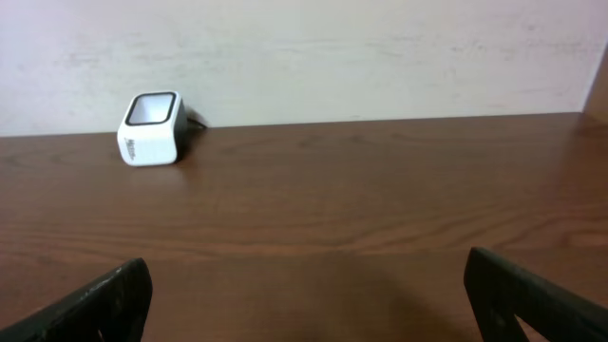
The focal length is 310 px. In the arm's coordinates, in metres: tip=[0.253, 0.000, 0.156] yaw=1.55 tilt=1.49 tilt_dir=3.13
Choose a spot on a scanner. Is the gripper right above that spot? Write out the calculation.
Scanner: pixel (150, 128)
Going straight down, the gripper lands: below the picture
Gap right in the picture ≈ -0.239 m
Gap up in the picture ≈ 0.370 m
Picture right, in the arm's axes = (cos(yaw), sin(yaw)) = (cos(1.55), sin(1.55)) = (0.021, 1.000)
Picture up, in the arm's axes = (-sin(yaw), cos(yaw)) = (-1.000, 0.021)
Move = gap right × picture right + gap up × picture up = -0.239 × (0.021, 1.000) + 0.370 × (-1.000, 0.021) = (-0.375, -0.231) m
Target = tip + move = (0.253, 0.000) + (-0.375, -0.231) = (-0.122, -0.231) m
Distance to move = √((-0.375)² + (-0.231)²) = 0.440 m
Lined up (within 0.02 m)? 0.440 ≥ 0.02, so no
